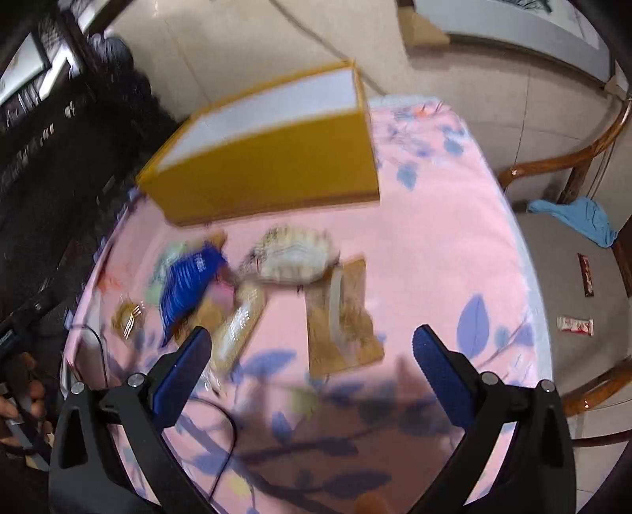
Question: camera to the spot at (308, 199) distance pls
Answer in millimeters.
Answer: In this image, the depth of the spot at (308, 199) is roughly 281 millimeters.

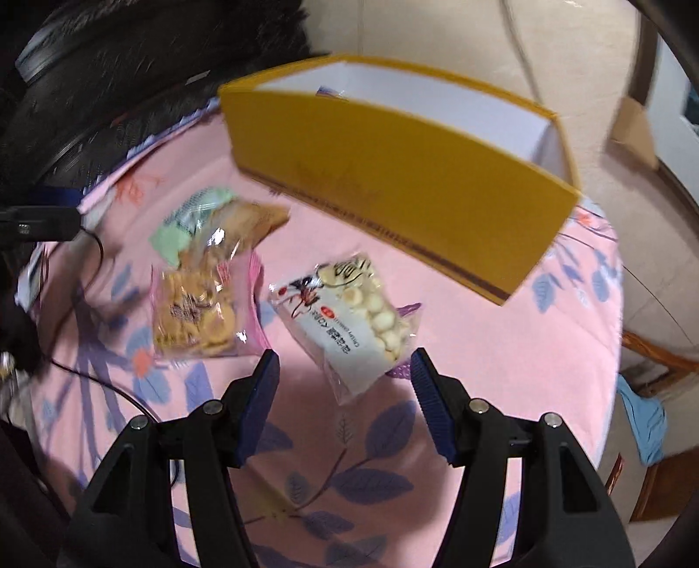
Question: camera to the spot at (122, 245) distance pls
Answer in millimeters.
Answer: In this image, the depth of the spot at (122, 245) is roughly 241 millimeters.

